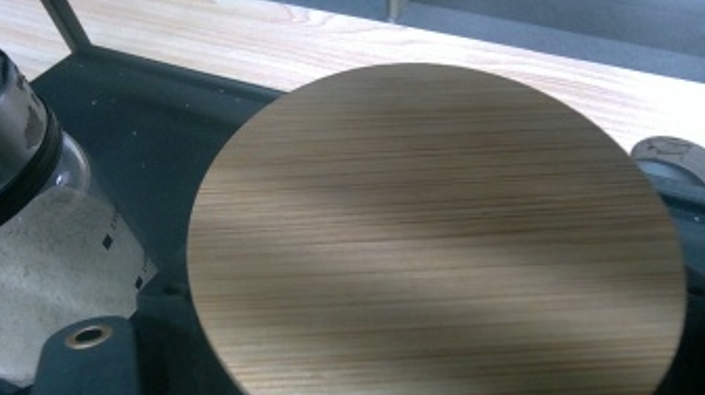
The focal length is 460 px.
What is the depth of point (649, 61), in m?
1.320
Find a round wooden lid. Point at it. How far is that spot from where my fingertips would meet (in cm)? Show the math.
Where the fingertips would meet: at (403, 242), depth ≈ 11.2 cm
Round wooden lid: at (438, 262), depth ≈ 7.0 cm
Forward = object depth - fingertip depth = 7.0 - 11.2 = -4.2 cm
Right of the fingertips ≈ 0.2 cm
Down from the fingertips ≈ 0.0 cm
Total distance = sqrt(forward^2 + right^2 + down^2) = sqrt((-4.2)^2 + 0.2^2 + 0.0^2) = 4.2 cm
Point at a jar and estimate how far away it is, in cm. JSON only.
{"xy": [36, 262], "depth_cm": 10.1}
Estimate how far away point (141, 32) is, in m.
0.314
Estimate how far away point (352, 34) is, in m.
0.310
